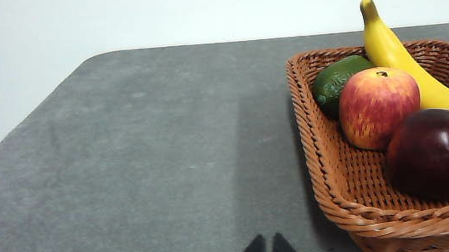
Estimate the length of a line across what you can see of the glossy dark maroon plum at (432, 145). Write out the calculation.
Physical size: about 6.5 cm
Opposite edges: (432, 109), (432, 198)
Size in pixels = 198 - 109 = 89 px
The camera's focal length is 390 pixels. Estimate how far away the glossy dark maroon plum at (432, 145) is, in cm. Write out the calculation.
Depth = focal length * physical size / size in pixels = 390 * 6.5 / 89 = 28.5 cm
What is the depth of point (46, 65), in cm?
69.8
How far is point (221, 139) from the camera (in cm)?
41.0
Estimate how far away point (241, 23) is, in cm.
68.8
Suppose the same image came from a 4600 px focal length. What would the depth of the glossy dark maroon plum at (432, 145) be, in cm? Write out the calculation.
Depth = focal length * physical size / size in pixels = 4600 * 6.5 / 89 = 336.0 cm
